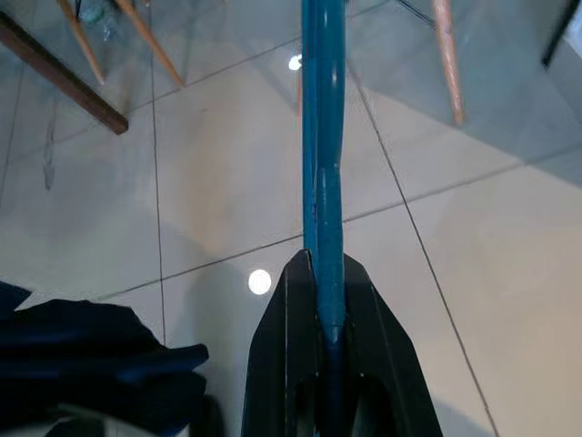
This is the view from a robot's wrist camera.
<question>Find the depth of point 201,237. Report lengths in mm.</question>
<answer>926 mm</answer>
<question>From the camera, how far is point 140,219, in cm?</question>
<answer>100.3 cm</answer>
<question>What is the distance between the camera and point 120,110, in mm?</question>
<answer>1164 mm</answer>
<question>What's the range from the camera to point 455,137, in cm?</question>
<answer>84.6 cm</answer>
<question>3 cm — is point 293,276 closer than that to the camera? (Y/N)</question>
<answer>N</answer>
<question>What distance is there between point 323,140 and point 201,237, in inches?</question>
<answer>34.9 in</answer>
